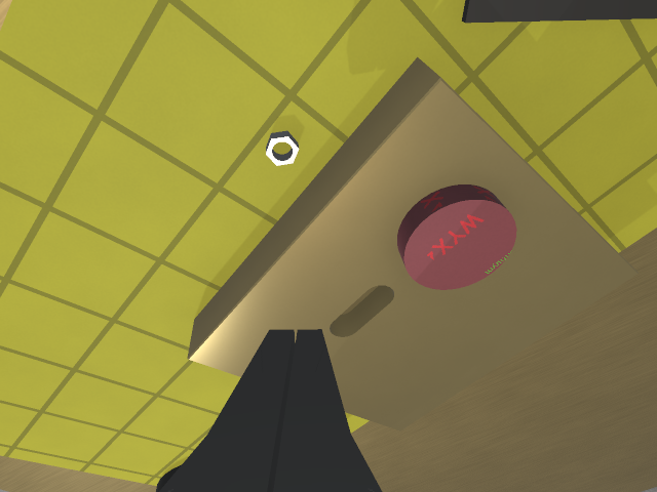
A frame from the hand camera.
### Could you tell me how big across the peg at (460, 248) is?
roughly 38 millimetres

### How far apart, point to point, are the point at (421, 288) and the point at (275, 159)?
roughly 73 millimetres

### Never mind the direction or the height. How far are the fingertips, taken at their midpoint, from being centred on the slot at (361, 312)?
roughly 39 millimetres

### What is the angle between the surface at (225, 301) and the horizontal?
roughly 90 deg

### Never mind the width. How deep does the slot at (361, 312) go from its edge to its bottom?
roughly 12 millimetres

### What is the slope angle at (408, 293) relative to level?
roughly 0 deg

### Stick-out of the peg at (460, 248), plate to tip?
roughly 9 millimetres

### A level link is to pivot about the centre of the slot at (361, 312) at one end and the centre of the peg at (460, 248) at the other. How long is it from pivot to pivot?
roughly 47 millimetres

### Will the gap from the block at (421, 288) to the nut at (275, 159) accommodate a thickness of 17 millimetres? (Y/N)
N

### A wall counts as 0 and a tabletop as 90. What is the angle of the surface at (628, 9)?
roughly 90 deg

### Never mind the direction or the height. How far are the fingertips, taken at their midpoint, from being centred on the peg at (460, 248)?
roughly 56 millimetres

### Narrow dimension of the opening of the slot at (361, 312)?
roughly 12 millimetres

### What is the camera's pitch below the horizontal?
roughly 51 deg

